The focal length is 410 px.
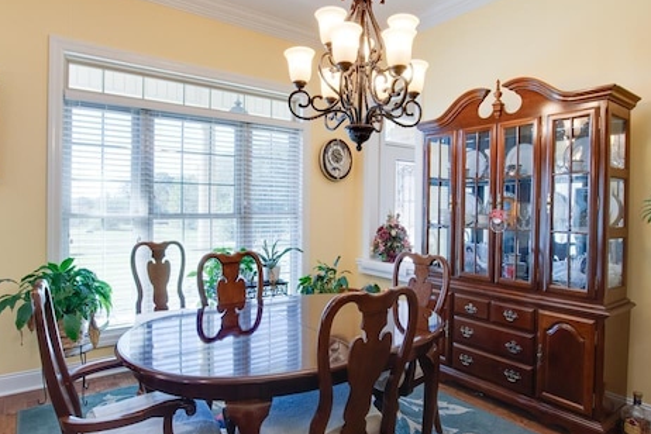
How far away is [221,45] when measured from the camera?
3731 millimetres

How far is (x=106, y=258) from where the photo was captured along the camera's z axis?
10.8 feet

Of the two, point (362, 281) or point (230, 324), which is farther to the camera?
point (362, 281)

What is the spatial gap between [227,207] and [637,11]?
339 cm

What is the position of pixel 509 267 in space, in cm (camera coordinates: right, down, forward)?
(126, 34, 286)

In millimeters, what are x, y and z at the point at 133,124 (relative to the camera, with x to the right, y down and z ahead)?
(-1582, -758, 3390)

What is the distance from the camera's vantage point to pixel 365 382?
1540 millimetres

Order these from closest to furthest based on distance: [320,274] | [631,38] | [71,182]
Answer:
[631,38], [71,182], [320,274]

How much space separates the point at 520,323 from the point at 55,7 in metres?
3.93

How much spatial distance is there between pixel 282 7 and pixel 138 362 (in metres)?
3.25

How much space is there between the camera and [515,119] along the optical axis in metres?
2.81

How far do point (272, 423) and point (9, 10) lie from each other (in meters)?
3.22

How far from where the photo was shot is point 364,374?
1526 millimetres

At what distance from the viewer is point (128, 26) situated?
328cm

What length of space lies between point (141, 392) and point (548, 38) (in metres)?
3.68

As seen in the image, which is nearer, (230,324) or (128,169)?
(230,324)

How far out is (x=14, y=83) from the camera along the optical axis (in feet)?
9.41

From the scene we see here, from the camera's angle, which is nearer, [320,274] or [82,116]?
[82,116]

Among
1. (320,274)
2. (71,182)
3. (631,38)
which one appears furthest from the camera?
(320,274)

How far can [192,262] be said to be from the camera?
12.4ft

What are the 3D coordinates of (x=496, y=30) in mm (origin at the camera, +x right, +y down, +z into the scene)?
(1408, -1536, 3422)

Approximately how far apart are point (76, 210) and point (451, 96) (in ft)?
10.8

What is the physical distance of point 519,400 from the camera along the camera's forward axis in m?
2.69
